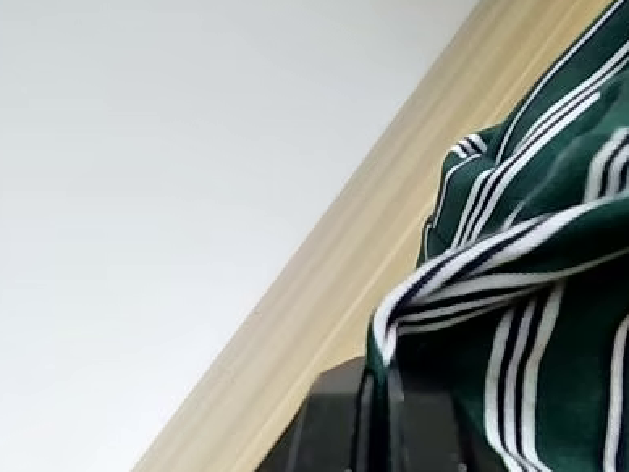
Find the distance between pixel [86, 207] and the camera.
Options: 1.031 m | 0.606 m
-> 0.606 m
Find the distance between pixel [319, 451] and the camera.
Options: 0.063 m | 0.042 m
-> 0.063 m
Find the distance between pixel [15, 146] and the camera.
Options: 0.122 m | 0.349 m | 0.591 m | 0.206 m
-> 0.591 m
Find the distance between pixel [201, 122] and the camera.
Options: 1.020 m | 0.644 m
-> 0.644 m
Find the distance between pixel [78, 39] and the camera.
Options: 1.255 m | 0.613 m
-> 0.613 m
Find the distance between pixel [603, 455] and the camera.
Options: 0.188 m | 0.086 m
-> 0.086 m
